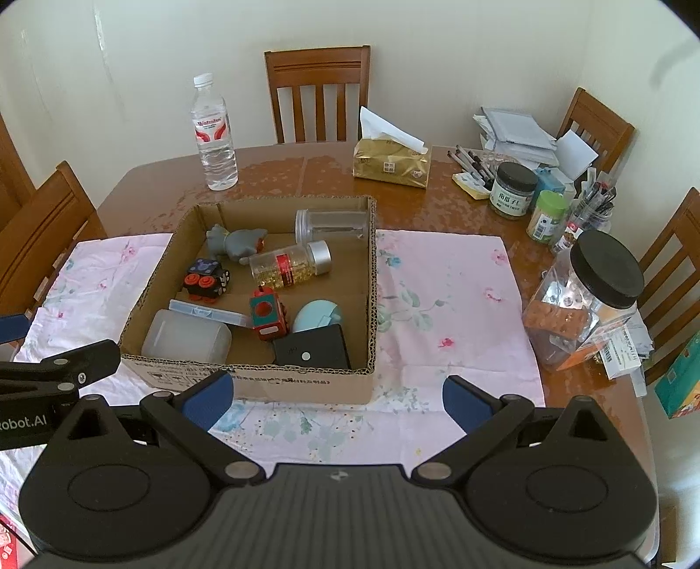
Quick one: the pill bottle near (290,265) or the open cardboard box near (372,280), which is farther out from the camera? That would be the pill bottle.
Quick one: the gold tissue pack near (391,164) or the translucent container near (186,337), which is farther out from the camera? That would be the gold tissue pack.
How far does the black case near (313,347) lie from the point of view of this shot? It's roughly 30.6 cm from the lens.
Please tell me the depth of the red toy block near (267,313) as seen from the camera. About 31.5 cm from the camera.
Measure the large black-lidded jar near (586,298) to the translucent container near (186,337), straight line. It comes to 40.1 cm.
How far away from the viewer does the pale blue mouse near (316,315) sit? Roughly 33.1 cm.
